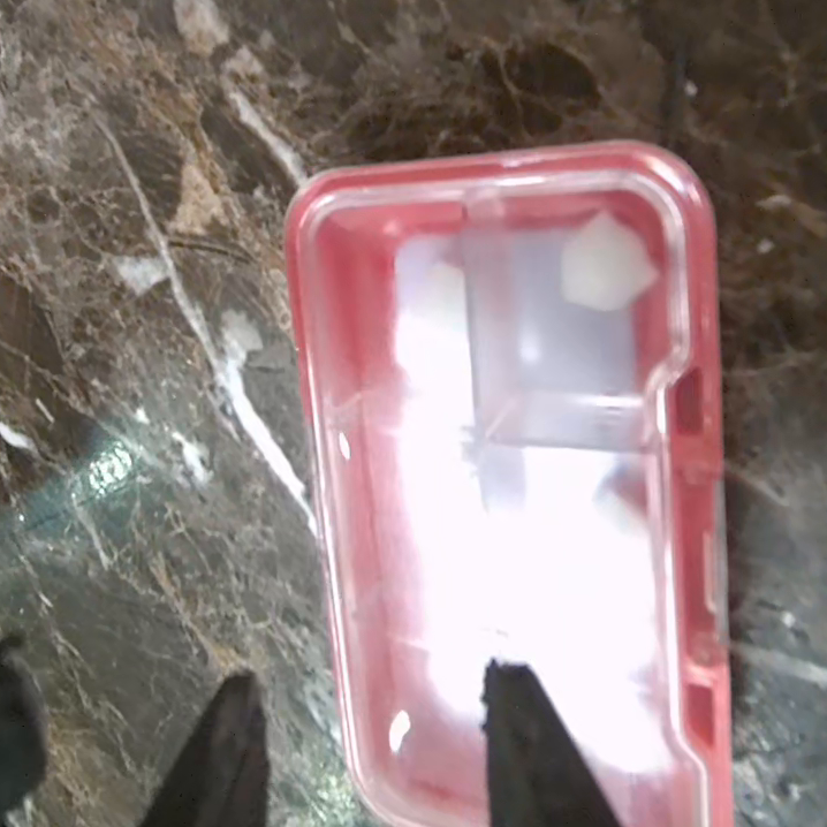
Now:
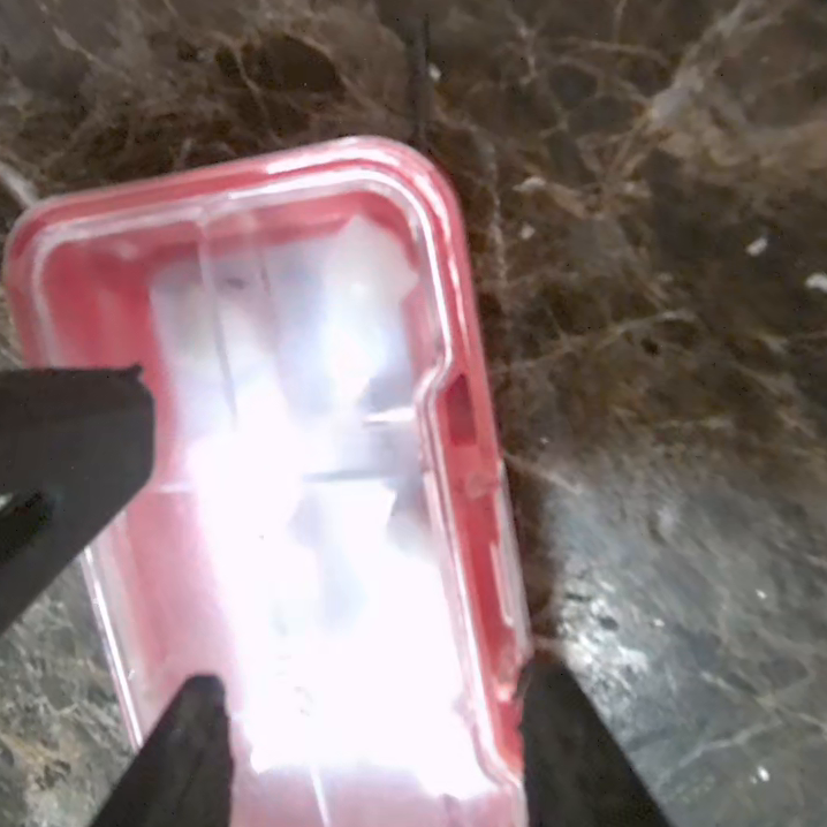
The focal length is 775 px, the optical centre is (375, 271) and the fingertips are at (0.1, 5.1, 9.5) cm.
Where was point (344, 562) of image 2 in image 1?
[549, 525]
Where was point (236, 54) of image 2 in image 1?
[500, 57]
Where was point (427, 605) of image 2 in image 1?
[630, 578]
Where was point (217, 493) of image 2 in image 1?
[434, 446]
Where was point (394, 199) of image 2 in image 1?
[650, 200]
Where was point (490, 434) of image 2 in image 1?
[715, 430]
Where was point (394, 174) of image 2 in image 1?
[653, 177]
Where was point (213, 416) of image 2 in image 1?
[445, 376]
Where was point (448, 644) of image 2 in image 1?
[647, 619]
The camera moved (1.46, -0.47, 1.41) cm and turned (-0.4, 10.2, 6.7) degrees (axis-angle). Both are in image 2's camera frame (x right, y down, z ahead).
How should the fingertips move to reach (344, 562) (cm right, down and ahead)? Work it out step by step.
Match in image 1: (549, 525)
Lens distortion: small
Corrected for the turn = (549, 525) rotated by (0.4, -10.2, -6.7) degrees = (435, 499)
Disparity in x = 435 - 344 = 91 px
Pixels from centre = 435 - 375 = 60 px
Depth = (focal length × move right - pixels from centre × move ahead) / disparity = (775 × 1.46 - 60 × 1.41) / 91 = (1131.5 - 84.6) / 91 = 1046.9 / 91 = 11.5 cm
Right of the camera ≈ -0.5 cm
Down from the camera ≈ 4.0 cm
From the fingertips = (right, down, depth) - fingertips = (-0.5, 4.0, 11.5) - (0.1, 5.1, 9.5) = (-0.6, -1.1, 2.0) cm
Is that point where the fingertips would close? no
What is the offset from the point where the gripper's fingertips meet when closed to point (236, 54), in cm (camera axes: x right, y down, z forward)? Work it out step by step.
Match in image 1: (500, 57)
Lens distortion: small
Corrected for the turn = (500, 57) rotated by (0.4, -10.2, -6.7) degrees = (336, 48)
Disparity in x = 336 - 236 = 100 px
Pixels from centre = 336 - 375 = -39 px
Depth = (focal length × move right - pixels from centre × move ahead) / disparity = (775 × 1.46 - (-39) × 1.41) / 100 = (1131.5 - (-54.99)) / 100 = 1186.49 / 100 = 11.9 cm
Right of the camera ≈ -2.1 cm
Down from the camera ≈ -3.1 cm
From the fingertips = (right, down, depth) - fingertips = (-2.1, -3.1, 11.9) - (0.1, 5.1, 9.5) = (-2.2, -8.2, 2.4) cm
Is that point where the fingertips would close? no
